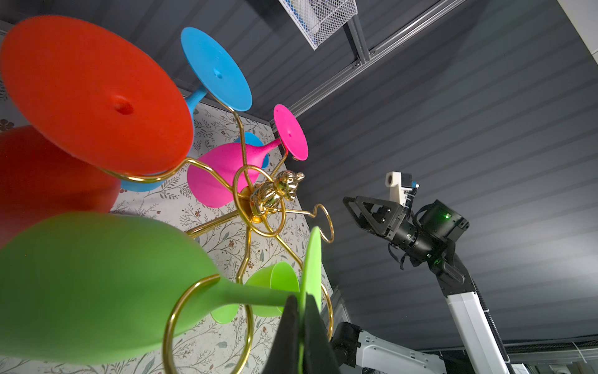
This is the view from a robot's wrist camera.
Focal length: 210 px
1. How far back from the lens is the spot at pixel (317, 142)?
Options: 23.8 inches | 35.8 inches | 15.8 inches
35.8 inches
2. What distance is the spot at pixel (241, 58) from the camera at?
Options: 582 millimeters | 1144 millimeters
582 millimeters
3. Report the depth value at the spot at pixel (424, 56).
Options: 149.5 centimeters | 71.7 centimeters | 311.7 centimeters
71.7 centimeters
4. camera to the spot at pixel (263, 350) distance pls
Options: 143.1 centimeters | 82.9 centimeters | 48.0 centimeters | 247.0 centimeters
48.0 centimeters
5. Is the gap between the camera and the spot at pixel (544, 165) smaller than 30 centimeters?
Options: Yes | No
No
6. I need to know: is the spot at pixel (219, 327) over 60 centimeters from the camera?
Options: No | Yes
No
